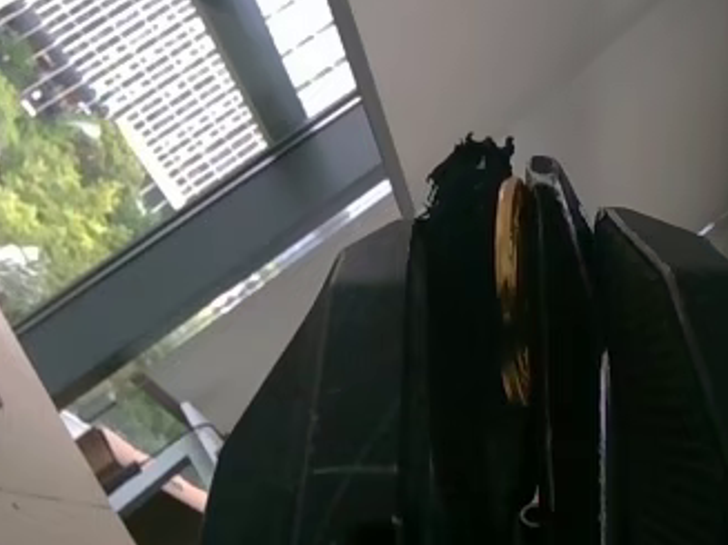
distance from camera to the spot at pixel (x=582, y=488)? A rough figure will do.
Answer: Approximately 3 inches
Checking: how far is the spot at pixel (x=461, y=241) from my camera right now? A rough figure will do.
Answer: Approximately 4 inches
Give me the direct distance from the spot at pixel (x=686, y=394) to the spot at pixel (x=357, y=397). A rough figure will do.
Answer: Approximately 1 inch
Between the spot at pixel (x=455, y=216) and the spot at pixel (x=686, y=394), which is nearer the lens?
Answer: The spot at pixel (x=686, y=394)
How much distance lies between the spot at pixel (x=582, y=488) and the spot at pixel (x=461, y=241), point to point? A rough figure will do.
Answer: Approximately 1 inch
